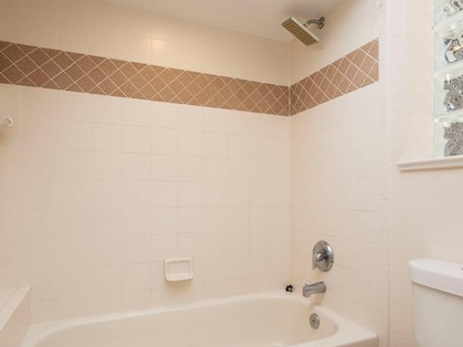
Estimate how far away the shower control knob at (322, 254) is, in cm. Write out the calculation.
Opposite edges: (322, 240), (322, 272)
True span ≈ 17.9 cm
Apparent span = 272 - 240 = 32 px
Focal length ≈ 300 px
Depth = focal length × true span / apparent span = 300 × 17.9 / 32 = 167.8 cm
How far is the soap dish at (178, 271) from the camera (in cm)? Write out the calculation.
Opposite edges: (163, 270), (193, 270)
True span ≈ 17.3 cm
Apparent span = 193 - 163 = 30 px
Depth = focal length × true span / apparent span = 300 × 17.3 / 30 = 173.0 cm
